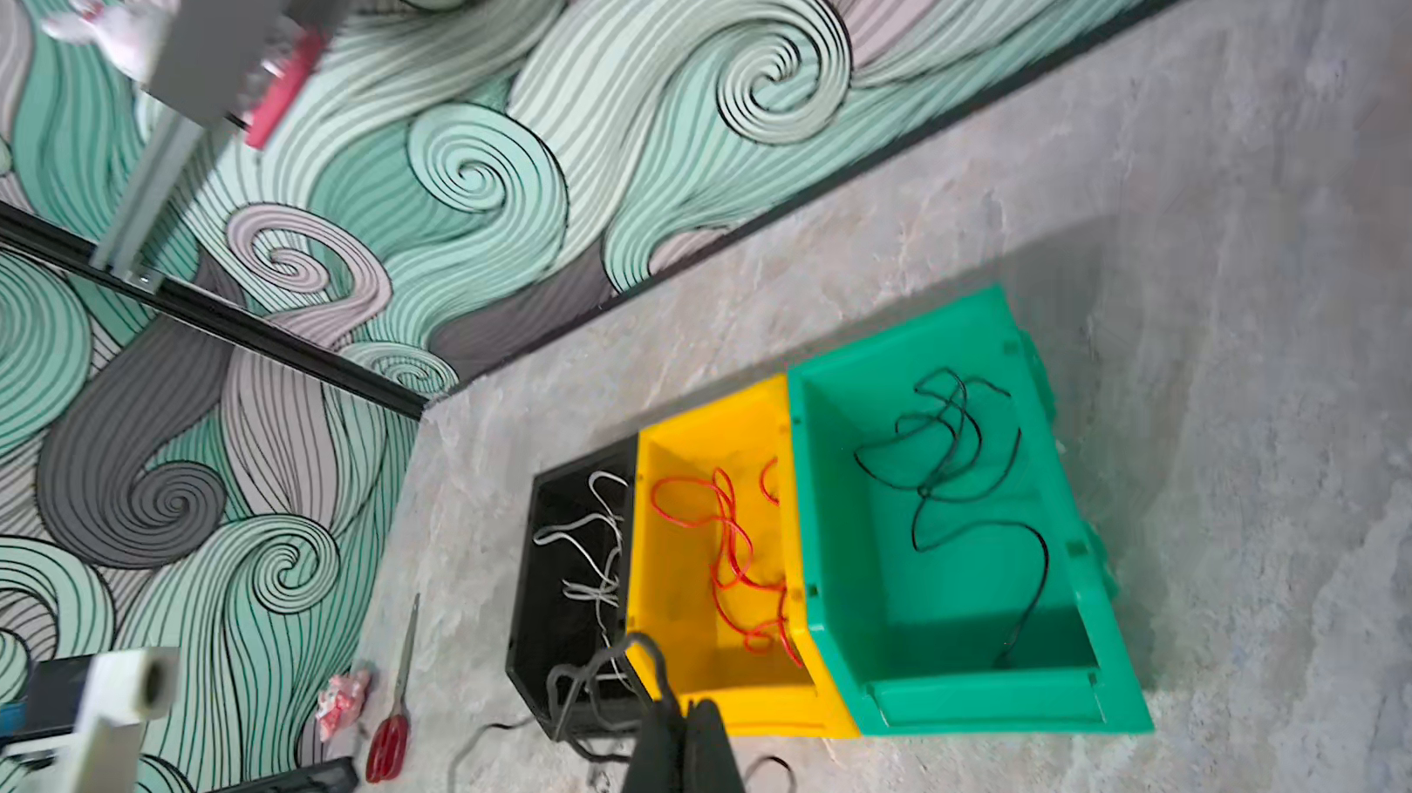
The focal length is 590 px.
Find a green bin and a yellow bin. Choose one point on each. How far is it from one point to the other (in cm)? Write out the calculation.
Green bin: at (931, 552), depth ≈ 33.1 cm
Yellow bin: at (774, 698), depth ≈ 31.6 cm
Gap in the image plane ≈ 11.4 cm
Depth gap = 33.1 − 31.6 = 1.5 cm
Distance = √(gap in the image plane² + depth gap²) = √(11.4² + 1.5²) = 11.5 cm
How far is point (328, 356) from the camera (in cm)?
85.4
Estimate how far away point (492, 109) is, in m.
0.520
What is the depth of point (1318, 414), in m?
0.253
